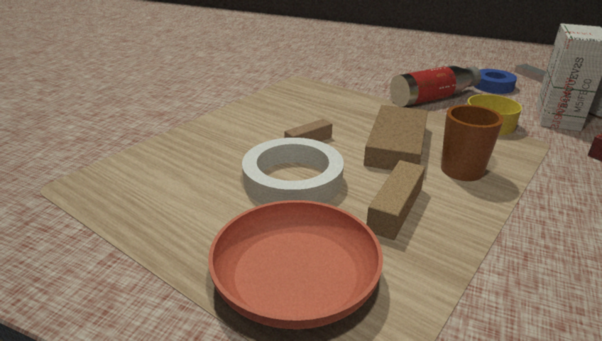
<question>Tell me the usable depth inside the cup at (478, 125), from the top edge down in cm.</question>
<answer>6.2 cm.</answer>
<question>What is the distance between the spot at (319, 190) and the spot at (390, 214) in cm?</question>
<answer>7.7 cm.</answer>
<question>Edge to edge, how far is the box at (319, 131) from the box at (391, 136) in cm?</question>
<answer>5.1 cm.</answer>
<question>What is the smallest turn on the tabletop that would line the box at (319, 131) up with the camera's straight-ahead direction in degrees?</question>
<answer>53°.</answer>
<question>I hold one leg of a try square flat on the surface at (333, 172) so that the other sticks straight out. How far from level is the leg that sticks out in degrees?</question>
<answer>89°.</answer>
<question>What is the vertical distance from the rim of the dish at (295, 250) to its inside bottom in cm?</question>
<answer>2.3 cm.</answer>
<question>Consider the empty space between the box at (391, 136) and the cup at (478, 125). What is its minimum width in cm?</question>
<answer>2.1 cm.</answer>
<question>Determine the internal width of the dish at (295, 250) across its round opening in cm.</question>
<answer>12.7 cm.</answer>
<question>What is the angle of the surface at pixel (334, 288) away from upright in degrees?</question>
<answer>90°.</answer>
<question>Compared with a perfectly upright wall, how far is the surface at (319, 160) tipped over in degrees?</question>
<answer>0°.</answer>
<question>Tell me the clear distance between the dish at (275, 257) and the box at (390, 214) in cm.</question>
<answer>1.7 cm.</answer>
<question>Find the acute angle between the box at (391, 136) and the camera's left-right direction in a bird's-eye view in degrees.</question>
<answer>73°.</answer>
